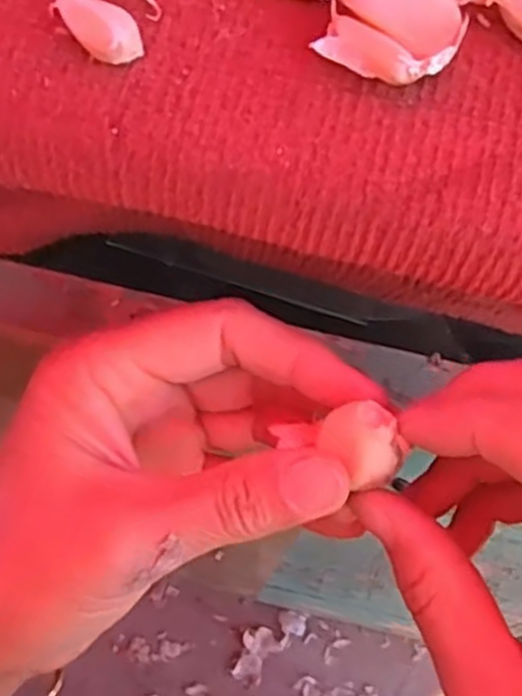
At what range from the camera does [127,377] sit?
206mm

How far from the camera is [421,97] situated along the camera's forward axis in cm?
18.8

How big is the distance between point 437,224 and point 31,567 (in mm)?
134

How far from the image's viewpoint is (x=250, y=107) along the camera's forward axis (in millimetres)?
183

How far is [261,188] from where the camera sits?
18.3cm

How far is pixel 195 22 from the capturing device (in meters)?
0.192

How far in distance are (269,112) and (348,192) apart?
2.7 cm

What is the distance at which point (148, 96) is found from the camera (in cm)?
18.3

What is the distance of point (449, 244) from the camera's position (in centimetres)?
18.4

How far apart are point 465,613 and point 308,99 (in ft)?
0.425

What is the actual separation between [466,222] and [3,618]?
154mm

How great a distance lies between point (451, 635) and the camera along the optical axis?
0.183 meters

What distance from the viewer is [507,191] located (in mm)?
180

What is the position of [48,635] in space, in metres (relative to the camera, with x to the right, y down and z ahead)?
(-0.056, 0.076, 0.196)

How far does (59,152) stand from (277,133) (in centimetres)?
5.3

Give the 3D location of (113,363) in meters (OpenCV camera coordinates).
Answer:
(-0.040, 0.004, 0.204)

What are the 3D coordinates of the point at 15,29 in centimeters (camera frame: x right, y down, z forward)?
(-6.0, -7.8, 18.8)

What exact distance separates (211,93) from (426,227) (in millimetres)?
61
